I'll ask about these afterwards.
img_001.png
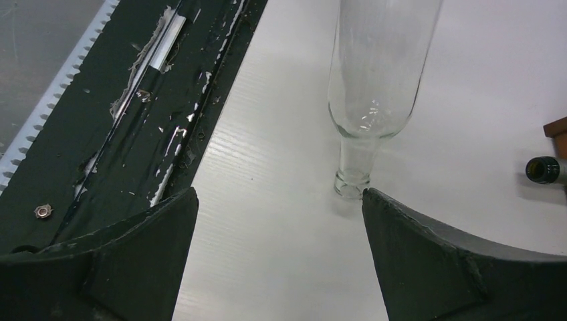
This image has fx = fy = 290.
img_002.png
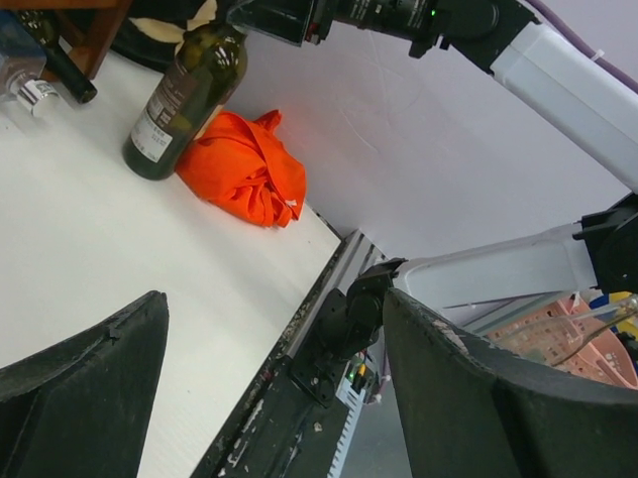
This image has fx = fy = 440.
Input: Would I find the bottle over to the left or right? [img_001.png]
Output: right
